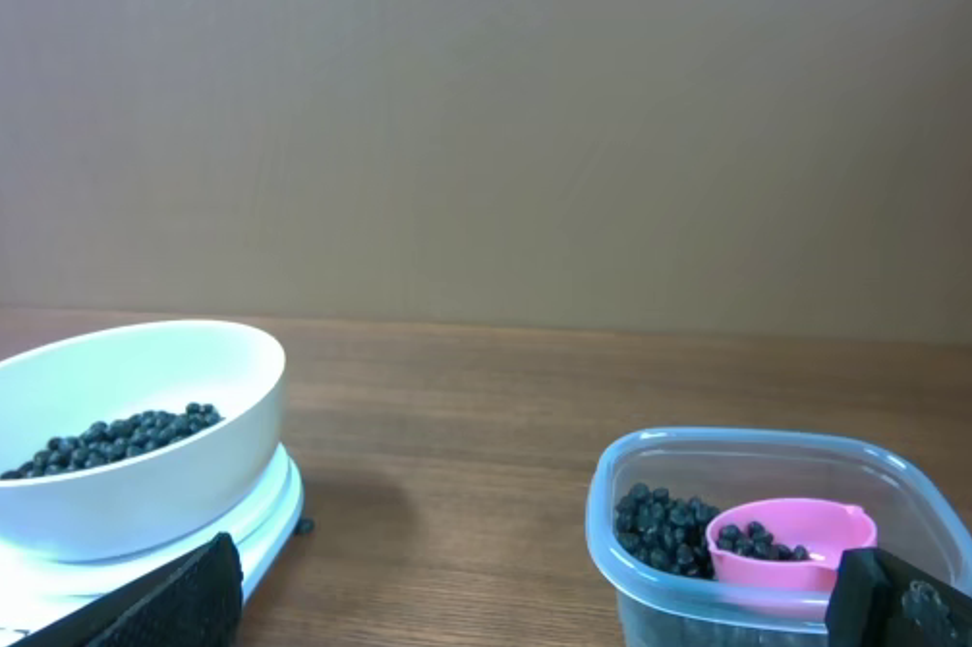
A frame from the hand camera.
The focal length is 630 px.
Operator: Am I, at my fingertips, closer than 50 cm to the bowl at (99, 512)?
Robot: Yes.
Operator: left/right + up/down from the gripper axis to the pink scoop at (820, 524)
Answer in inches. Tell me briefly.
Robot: It's 5 in to the right and 6 in down.
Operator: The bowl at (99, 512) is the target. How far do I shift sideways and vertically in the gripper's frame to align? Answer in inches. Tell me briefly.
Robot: Go 8 in to the left and 4 in down.
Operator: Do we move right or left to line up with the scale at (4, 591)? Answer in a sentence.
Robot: Compared with the jaws, the scale at (4, 591) is off to the left.
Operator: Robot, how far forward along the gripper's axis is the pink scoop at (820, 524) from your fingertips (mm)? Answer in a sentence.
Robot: In the pointing direction, the distance still to close between the jaws and the pink scoop at (820, 524) is 177 mm.
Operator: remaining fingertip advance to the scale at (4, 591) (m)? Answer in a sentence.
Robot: Moving straight along its axis, the tool tip reaches the level of the scale at (4, 591) after 0.15 m.
